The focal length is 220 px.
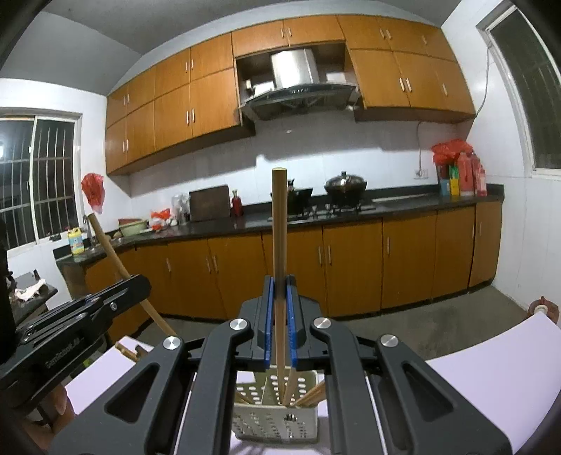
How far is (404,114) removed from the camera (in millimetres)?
1387

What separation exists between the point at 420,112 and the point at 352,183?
0.924 meters

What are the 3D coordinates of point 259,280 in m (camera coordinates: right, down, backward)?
(-0.139, 0.357, -1.431)

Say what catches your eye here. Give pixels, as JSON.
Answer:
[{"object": "holder", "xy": [276, 419]}]

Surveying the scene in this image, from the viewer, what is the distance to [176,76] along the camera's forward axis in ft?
4.687

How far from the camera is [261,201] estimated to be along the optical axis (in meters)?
1.914

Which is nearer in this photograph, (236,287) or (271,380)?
(271,380)

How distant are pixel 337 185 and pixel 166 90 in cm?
171.6

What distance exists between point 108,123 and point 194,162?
4.045 feet

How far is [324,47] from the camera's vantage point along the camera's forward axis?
1.279 metres

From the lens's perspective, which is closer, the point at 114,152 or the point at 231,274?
the point at 231,274

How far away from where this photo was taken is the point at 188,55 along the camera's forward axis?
53.97 inches

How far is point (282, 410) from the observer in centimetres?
16.9

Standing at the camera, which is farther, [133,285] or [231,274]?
[231,274]

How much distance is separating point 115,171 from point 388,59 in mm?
2773

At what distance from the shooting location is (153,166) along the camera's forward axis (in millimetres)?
2039

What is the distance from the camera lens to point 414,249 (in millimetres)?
1232

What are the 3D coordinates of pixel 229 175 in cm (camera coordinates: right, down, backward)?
(-47.1, -48.0, -192.1)
